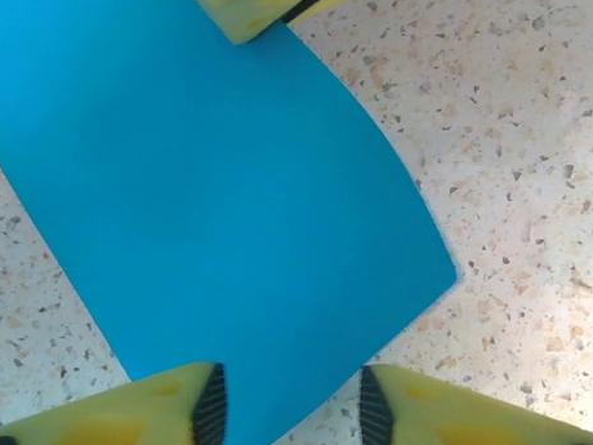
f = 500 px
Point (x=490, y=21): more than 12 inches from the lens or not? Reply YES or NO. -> NO
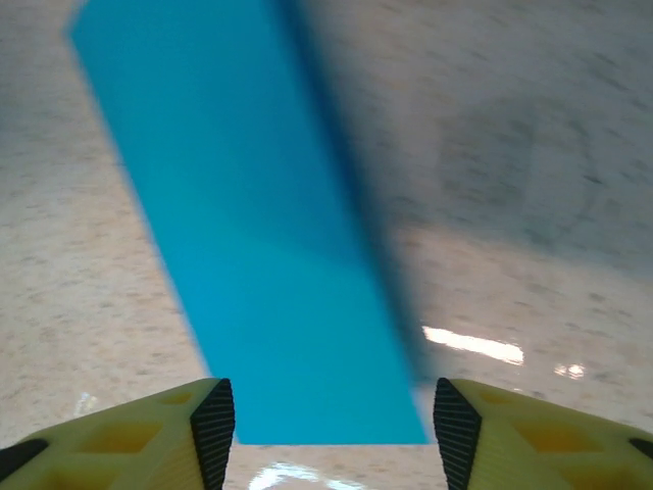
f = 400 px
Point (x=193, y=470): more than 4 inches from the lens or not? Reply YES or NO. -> NO
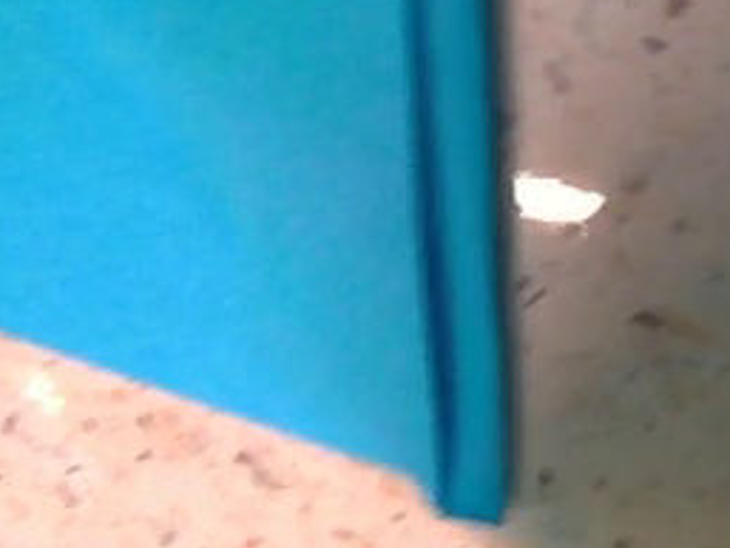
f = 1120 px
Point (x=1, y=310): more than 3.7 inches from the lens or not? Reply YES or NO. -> YES
